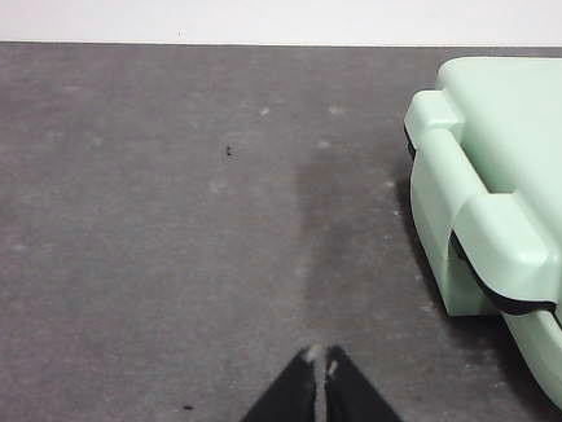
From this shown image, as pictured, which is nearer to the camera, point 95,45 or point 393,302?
point 393,302

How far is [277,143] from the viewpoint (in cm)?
47.4

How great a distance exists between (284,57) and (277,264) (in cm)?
37.4

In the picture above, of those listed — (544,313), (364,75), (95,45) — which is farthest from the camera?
(95,45)

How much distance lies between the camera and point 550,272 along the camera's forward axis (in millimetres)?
213

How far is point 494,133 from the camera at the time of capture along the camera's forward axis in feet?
0.942

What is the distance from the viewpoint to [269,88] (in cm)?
57.5

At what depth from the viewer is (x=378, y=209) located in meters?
0.388

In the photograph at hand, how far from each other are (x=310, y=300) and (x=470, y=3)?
1.681 ft

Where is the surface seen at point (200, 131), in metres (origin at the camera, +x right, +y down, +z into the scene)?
(-0.066, -0.065, 0.489)

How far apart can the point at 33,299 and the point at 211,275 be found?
0.299 ft

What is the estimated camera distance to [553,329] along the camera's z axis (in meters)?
0.216

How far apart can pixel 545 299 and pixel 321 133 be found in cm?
29.5

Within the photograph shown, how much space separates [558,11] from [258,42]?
14.08 inches

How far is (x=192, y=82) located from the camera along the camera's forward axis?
1.928 ft

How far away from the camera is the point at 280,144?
471mm

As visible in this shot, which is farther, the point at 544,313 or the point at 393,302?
the point at 393,302

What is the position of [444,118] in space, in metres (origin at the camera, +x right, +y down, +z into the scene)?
(0.091, -0.052, 0.323)

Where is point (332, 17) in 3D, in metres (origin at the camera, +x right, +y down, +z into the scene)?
(0.060, -0.224, 0.685)

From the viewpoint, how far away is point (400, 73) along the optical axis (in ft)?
2.014

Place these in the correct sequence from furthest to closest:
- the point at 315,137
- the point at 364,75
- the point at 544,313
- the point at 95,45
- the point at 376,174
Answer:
the point at 95,45 → the point at 364,75 → the point at 315,137 → the point at 376,174 → the point at 544,313

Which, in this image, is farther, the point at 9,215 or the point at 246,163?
the point at 246,163

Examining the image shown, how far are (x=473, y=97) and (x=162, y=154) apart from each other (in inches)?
9.31
